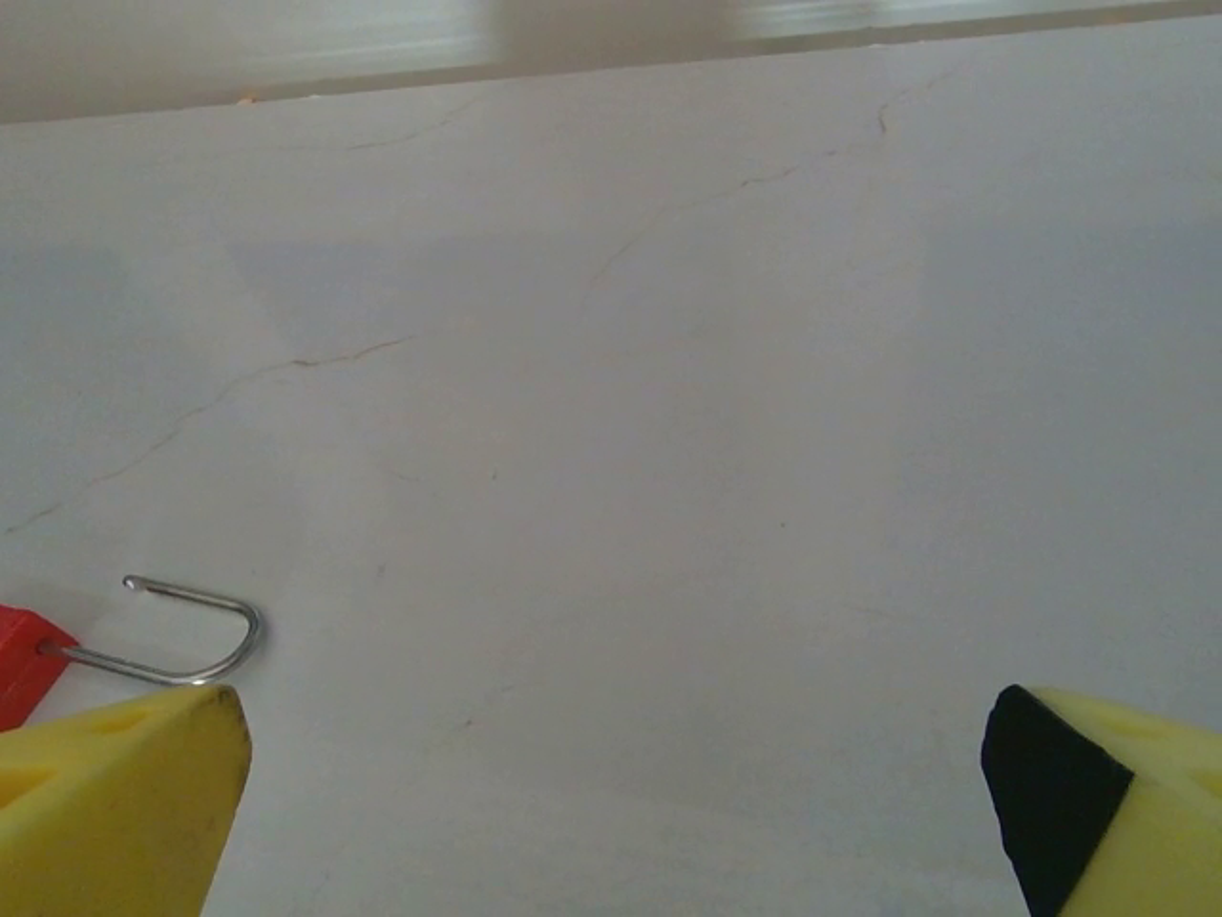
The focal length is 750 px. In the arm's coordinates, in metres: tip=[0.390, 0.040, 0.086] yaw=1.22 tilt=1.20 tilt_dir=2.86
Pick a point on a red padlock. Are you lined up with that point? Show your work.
Red padlock: pixel (31, 669)
Spot straight below the gripper: (678, 870)
Gap right in the picture ≈ -0.170 m
Gap up in the picture ≈ 0.051 m
Picture right, in the arm's axes = (cos(yaw), sin(yaw)) = (cos(1.22), sin(1.22)) = (0.344, 0.939)
Picture up, in the arm's axes = (-sin(yaw), cos(yaw)) = (-0.939, 0.344)
Move = gap right · picture right + gap up · picture up = -0.170 · (0.344, 0.939) + 0.051 · (-0.939, 0.344) = (-0.106, -0.142) m
New position = tip + move = (0.390, 0.040) + (-0.106, -0.142) = (0.284, -0.102) m
Length of the move = √((-0.106)² + (-0.142)²) = 0.177 m
Lined up (within 0.02 m)? 0.177 ≥ 0.02, so no
